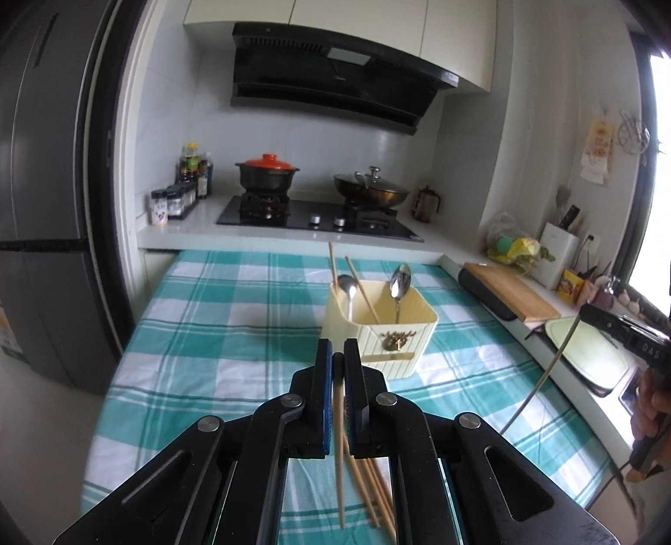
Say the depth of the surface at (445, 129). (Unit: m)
Approximately 1.20 metres.

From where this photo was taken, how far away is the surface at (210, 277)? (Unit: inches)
Approximately 24 inches.

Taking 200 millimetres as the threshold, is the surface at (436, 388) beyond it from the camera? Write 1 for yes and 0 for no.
1

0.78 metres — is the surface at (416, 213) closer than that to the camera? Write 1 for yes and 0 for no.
0

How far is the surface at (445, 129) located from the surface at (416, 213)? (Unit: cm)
Approximately 50 centimetres.

